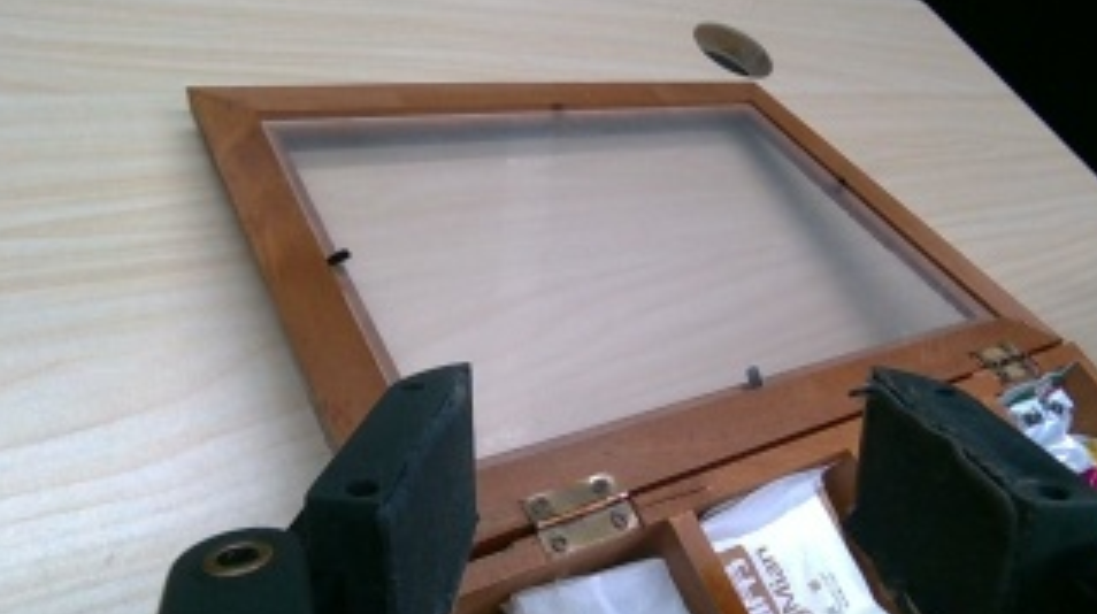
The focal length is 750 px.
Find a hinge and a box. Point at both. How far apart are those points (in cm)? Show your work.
Hinge: pixel (581, 515), depth ≈ 16.8 cm
Box: pixel (615, 239), depth ≈ 30.0 cm
Difference across the image ≈ 8.8 cm
Depth difference = 30.0 - 16.8 = 13.2 cm
Straight-line distance = sqrt(difference across the image^2 + depth difference^2) = sqrt(8.8^2 + 13.2^2) = 15.9 cm
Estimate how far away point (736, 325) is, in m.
0.296
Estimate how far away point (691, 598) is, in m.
0.171
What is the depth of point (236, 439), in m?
0.202
